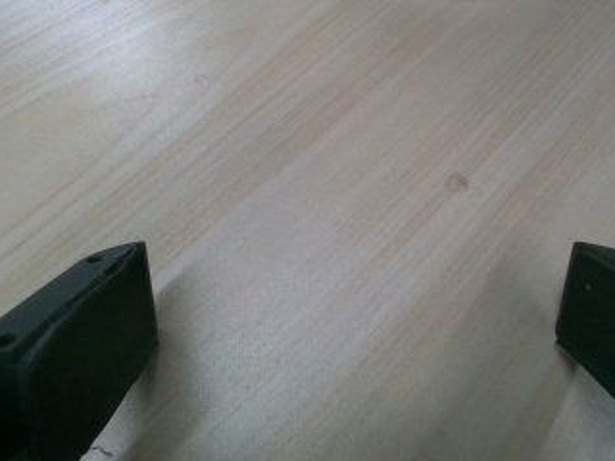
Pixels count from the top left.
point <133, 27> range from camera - 14.8 cm
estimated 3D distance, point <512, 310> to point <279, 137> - 7.9 cm
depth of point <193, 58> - 14.1 cm
